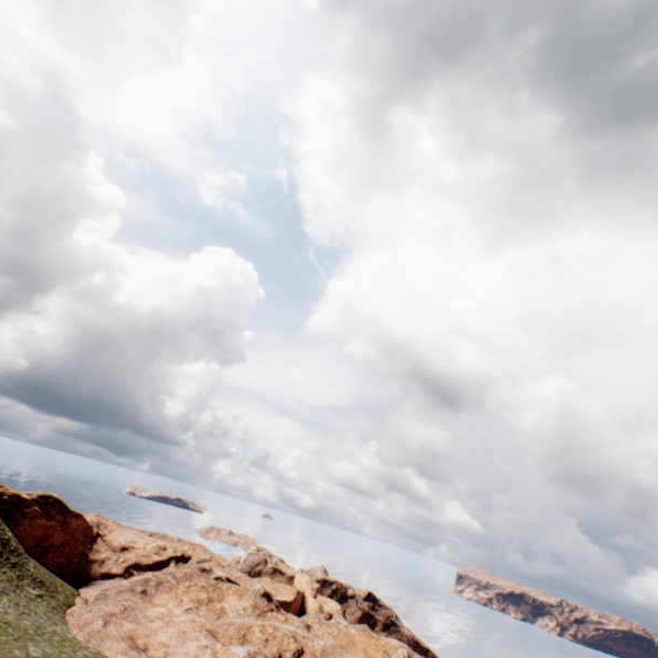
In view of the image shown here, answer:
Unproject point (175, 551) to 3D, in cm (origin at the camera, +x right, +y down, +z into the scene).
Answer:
(-2996, 4376, 6990)

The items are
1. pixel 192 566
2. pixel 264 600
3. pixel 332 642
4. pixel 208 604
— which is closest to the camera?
pixel 332 642

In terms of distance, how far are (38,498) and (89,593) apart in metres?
16.8

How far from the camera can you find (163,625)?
36.6 metres

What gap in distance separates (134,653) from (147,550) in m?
43.9

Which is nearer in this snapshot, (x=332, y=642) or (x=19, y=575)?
(x=19, y=575)

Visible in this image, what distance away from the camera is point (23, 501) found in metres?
45.9

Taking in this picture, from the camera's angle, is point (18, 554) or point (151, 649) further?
point (18, 554)

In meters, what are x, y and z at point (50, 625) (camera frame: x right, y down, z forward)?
(-22.45, 24.06, 29.09)

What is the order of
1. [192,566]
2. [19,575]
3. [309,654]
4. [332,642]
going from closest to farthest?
1. [19,575]
2. [309,654]
3. [332,642]
4. [192,566]

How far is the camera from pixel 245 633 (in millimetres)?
38866

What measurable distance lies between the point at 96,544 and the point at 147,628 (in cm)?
3415

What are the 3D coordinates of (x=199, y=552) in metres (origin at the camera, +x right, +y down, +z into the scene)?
(-26.79, 46.69, 74.11)

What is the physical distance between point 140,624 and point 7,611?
12830 mm

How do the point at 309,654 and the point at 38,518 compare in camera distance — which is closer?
the point at 309,654

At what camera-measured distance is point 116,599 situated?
3934 centimetres

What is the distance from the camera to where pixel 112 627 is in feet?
104

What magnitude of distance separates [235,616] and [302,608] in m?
34.6

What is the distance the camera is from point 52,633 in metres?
27.4

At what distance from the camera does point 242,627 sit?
3953 cm

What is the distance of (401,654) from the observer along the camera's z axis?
5882cm

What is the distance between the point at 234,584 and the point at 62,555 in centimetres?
2712

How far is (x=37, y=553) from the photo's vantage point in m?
46.5
